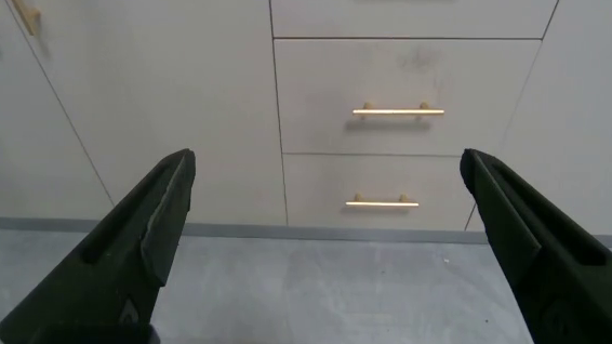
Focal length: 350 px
> Which of the drawers at (399, 92) and the spot at pixel (214, 318) is at the greater distance from the camera? Answer in a sentence.
The spot at pixel (214, 318) lies farther out.
> What is the depth value of the spot at pixel (603, 223)? Tell me briefly.
Looks like 0.845 m.
> Can you tell how far the spot at pixel (514, 322) is from the camera? Answer in a sentence.
I'd say 0.715 m.
> Okay, the spot at pixel (234, 260) versus the spot at pixel (473, 329): which one's closer to the camera? Answer in a sentence.
The spot at pixel (473, 329) is closer to the camera.
